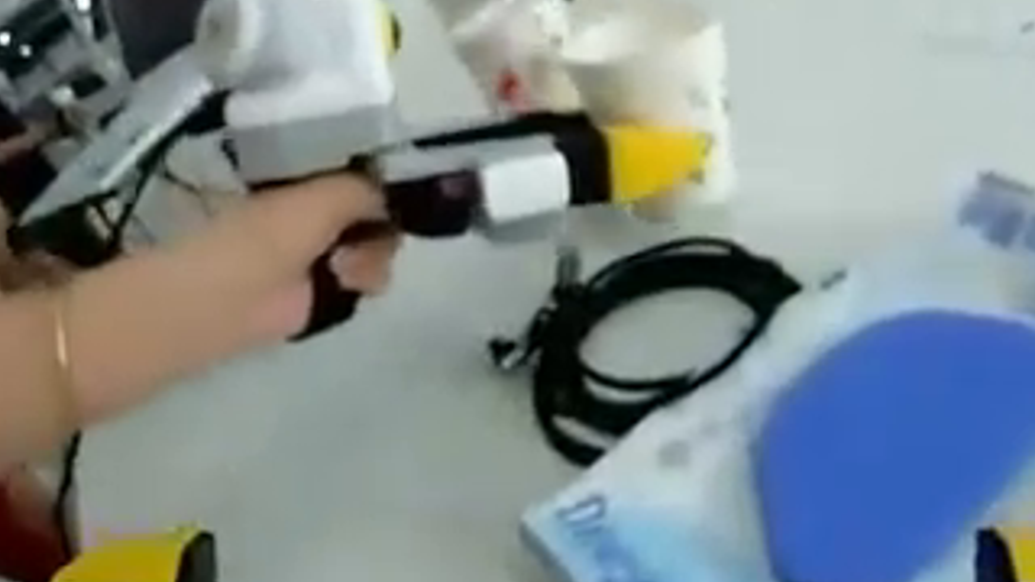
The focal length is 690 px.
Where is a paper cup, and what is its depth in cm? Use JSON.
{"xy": [645, 59], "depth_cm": 25.6}
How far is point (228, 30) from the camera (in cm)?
19.8
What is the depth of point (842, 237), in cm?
27.0
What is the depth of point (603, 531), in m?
0.18
